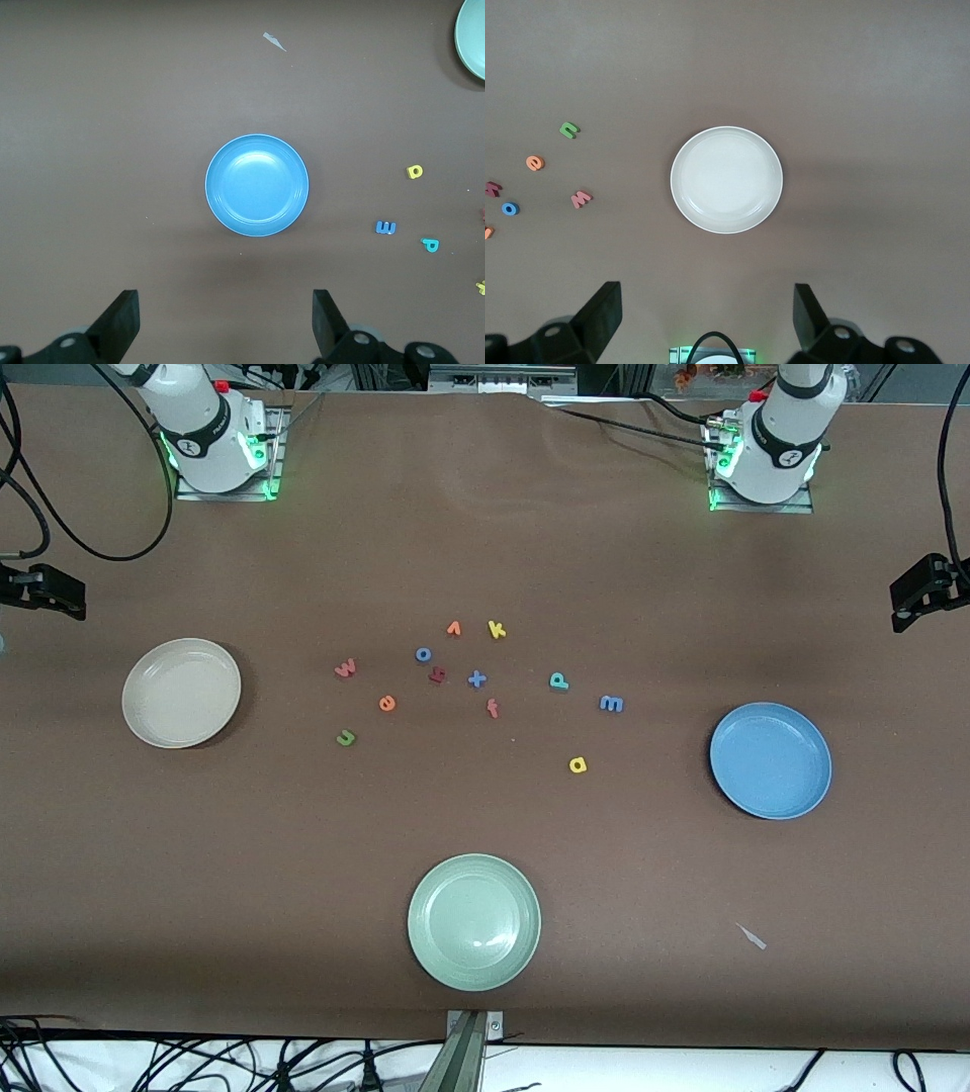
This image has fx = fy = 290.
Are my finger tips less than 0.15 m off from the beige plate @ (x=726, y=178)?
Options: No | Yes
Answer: No
